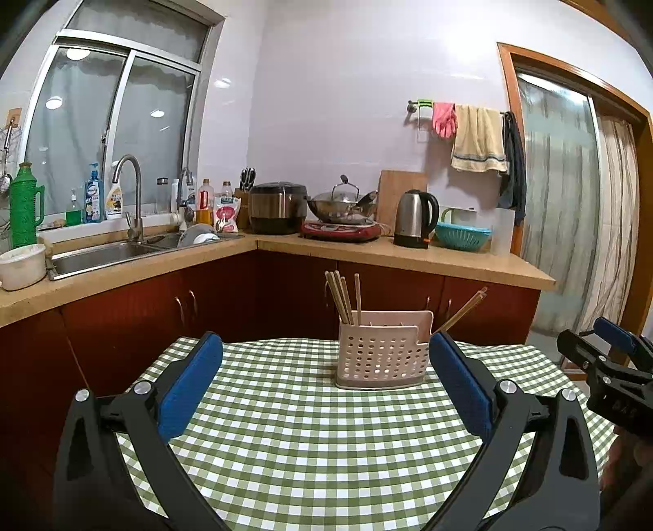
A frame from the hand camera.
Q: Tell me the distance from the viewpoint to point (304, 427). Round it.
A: 14 inches
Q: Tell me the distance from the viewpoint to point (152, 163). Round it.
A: 43 inches
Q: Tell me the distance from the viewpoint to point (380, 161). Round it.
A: 50 inches
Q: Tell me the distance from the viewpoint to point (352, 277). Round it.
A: 34 inches
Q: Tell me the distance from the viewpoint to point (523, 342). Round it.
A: 26 inches
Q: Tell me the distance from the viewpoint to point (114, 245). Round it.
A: 30 inches
